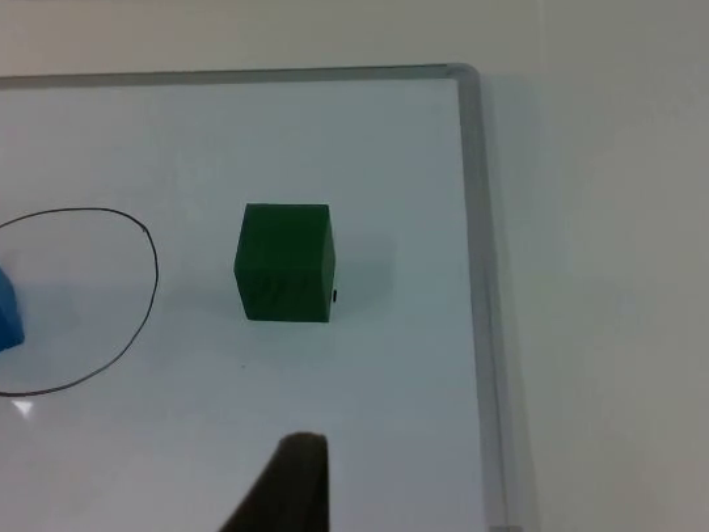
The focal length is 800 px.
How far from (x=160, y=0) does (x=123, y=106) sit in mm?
152

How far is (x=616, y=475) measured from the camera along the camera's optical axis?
0.396m

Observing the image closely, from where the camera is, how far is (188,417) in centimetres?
43.2

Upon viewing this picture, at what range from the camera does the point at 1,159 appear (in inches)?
22.98

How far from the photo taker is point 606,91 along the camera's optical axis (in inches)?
23.08

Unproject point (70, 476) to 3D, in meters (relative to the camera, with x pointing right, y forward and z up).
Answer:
(-0.147, 0.416, -0.109)

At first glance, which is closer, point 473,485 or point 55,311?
point 473,485

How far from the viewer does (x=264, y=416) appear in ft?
1.407

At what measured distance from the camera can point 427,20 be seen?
0.663 meters

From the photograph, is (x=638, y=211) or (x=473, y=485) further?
(x=638, y=211)

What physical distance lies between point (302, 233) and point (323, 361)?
73 mm

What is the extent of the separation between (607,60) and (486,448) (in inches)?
13.52

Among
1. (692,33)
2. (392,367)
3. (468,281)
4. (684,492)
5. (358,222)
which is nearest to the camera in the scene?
(684,492)

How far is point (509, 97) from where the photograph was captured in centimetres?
59.0

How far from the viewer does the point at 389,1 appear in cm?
68.5

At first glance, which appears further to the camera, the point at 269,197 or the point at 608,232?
the point at 269,197

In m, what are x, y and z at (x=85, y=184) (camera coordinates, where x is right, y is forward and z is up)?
(-0.186, 0.559, 0.057)

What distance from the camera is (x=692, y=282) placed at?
46.9cm

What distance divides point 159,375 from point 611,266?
27.3 centimetres

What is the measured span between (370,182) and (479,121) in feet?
0.319

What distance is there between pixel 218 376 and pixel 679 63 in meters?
0.412

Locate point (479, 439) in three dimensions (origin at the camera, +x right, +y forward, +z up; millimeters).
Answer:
(64, 411, -90)

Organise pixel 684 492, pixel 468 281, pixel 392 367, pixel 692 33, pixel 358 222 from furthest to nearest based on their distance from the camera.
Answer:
pixel 692 33, pixel 358 222, pixel 468 281, pixel 392 367, pixel 684 492
